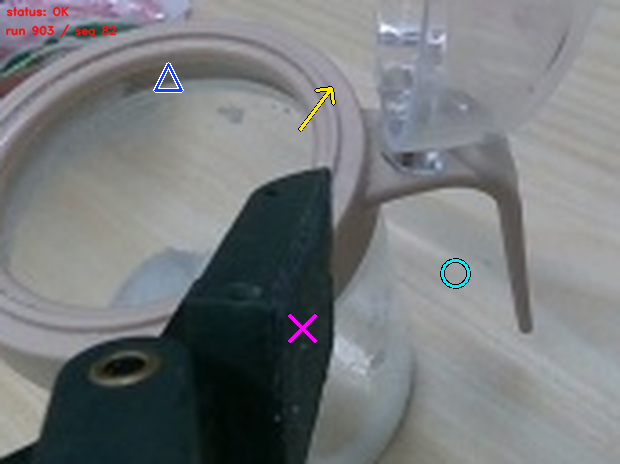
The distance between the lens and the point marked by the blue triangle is 173 millimeters.
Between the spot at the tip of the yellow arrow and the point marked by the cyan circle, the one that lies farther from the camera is the point marked by the cyan circle.
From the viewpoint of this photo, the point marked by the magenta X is 81 millimeters away.
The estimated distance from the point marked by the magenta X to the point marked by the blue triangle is 105 millimeters.
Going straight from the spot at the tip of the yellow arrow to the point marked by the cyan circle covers 97 millimeters.
